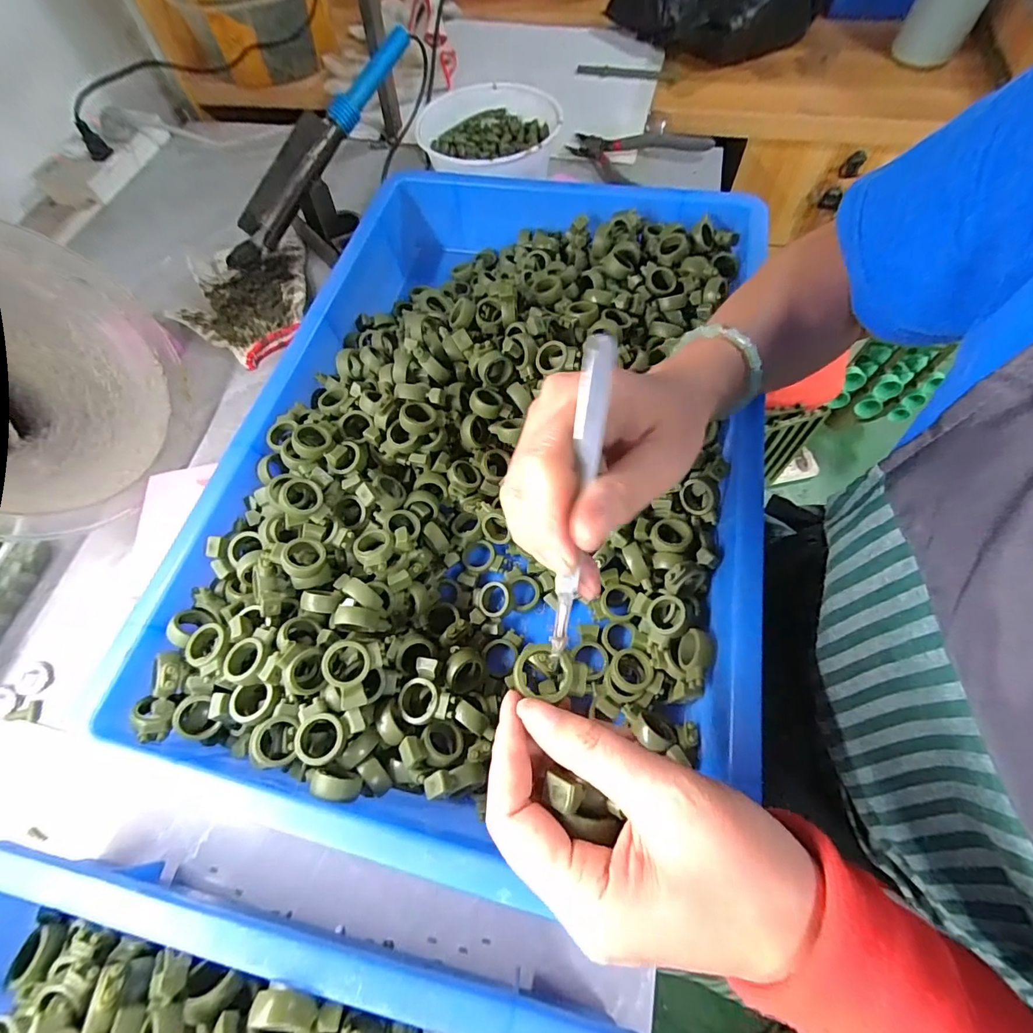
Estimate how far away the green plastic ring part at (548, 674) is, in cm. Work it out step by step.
Edges: (514, 663), (574, 682)
True size across the view ≈ 2.9 cm
Size in pixels = √((574 - 514)² + (682 - 663)²) = 63 px
Focal length ≈ 460 px
Depth = focal length · true size / size in pixels = 460 · 2.9 / 63 = 21.2 cm
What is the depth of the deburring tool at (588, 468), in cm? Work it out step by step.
Edges: (600, 334), (558, 659)
True size across the view ≈ 13.1 cm
Size in pixels = √((600 - 558)² + (659 - 334)²) = 328 px
Depth = focal length · true size / size in pixels = 460 · 13.1 / 328 = 18.4 cm
